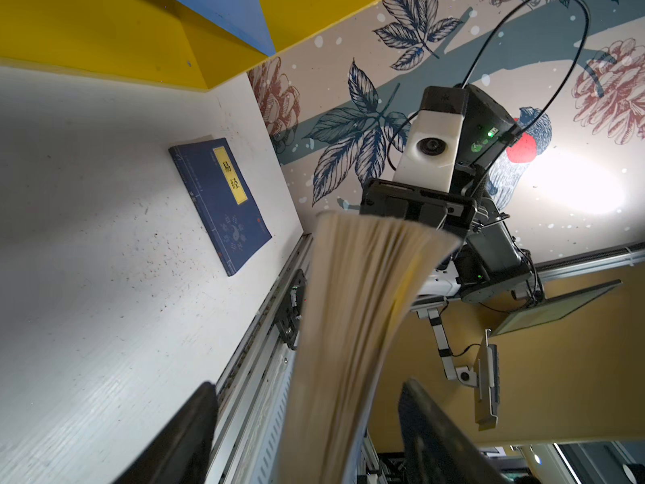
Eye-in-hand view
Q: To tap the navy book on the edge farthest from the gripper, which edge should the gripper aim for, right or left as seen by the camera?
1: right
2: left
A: 2
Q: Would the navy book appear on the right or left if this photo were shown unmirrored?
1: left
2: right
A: 1
